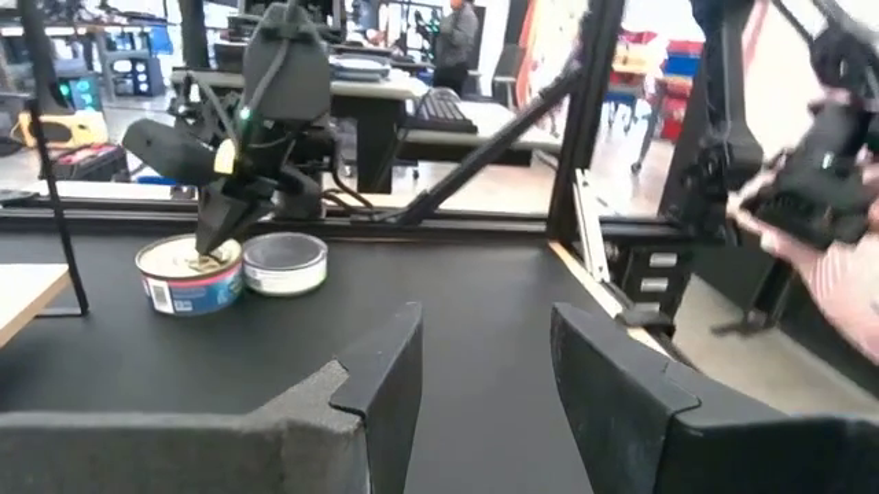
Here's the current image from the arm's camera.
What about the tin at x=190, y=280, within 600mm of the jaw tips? Yes
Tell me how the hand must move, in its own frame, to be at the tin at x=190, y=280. Left 230mm, down 99mm, forward 255mm
